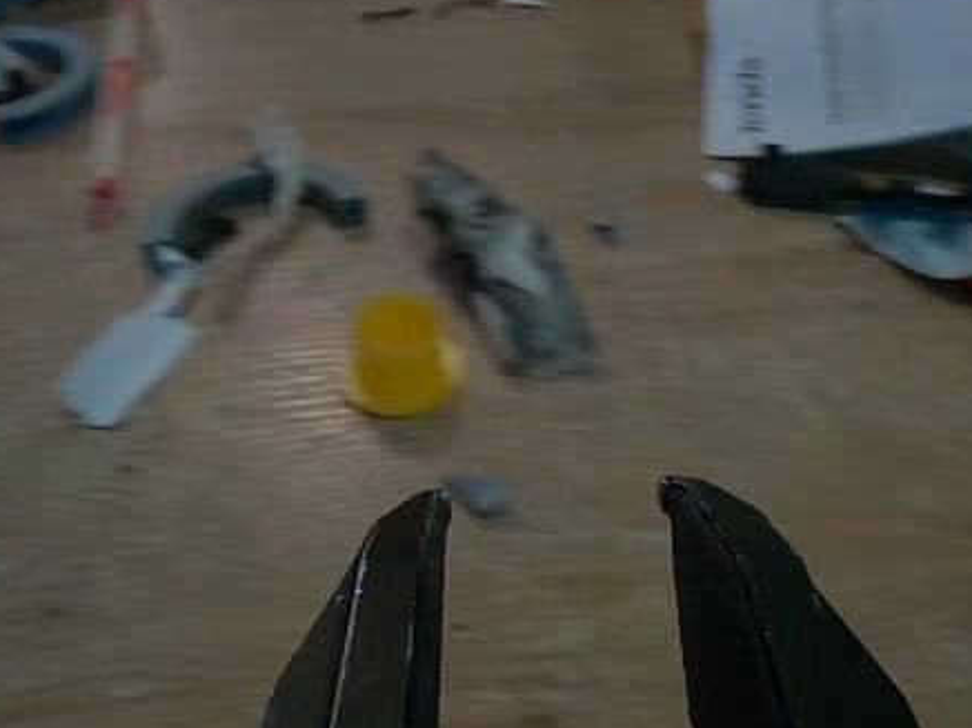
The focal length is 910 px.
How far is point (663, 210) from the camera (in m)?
0.278
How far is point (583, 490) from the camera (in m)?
0.204
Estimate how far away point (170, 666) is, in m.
0.175
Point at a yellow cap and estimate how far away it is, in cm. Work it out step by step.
Pixel: (401, 352)
Opposite edges: (407, 294), (407, 419)
Span in pixels = 419 - 294 = 125 px
Actual span: about 3.0 cm
Depth = focal length * actual span / span in pixels = 910 * 3.0 / 125 = 21.8 cm
